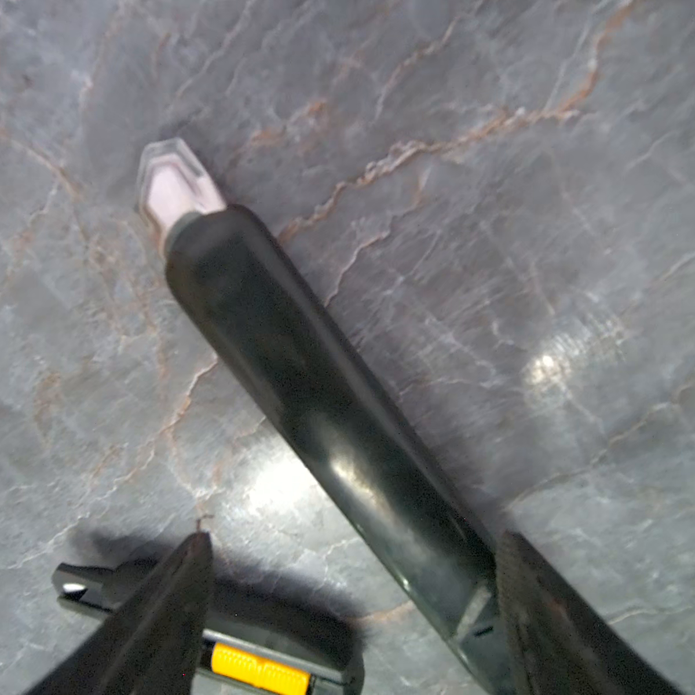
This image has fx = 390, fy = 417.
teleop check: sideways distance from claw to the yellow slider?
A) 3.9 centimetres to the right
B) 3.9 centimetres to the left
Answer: B) 3.9 centimetres to the left
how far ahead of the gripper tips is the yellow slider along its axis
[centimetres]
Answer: 0.9 centimetres.
